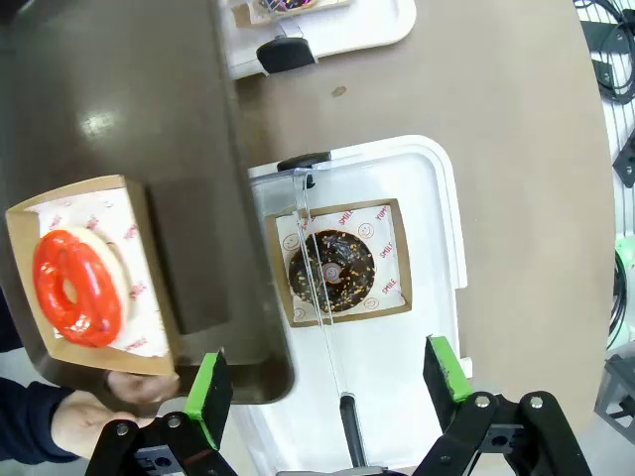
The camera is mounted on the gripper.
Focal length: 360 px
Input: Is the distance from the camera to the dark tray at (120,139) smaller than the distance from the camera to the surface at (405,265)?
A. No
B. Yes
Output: B
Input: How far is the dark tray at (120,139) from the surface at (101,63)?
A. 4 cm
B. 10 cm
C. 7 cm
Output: C
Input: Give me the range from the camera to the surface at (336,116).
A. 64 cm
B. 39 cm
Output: B
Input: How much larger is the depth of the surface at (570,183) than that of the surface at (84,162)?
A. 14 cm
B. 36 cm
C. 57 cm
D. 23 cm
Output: A
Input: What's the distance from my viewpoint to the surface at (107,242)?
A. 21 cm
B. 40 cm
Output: A
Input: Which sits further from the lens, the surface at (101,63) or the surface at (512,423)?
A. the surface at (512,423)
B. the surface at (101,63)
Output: B
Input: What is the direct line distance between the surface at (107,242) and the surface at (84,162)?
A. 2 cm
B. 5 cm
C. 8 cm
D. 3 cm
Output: C
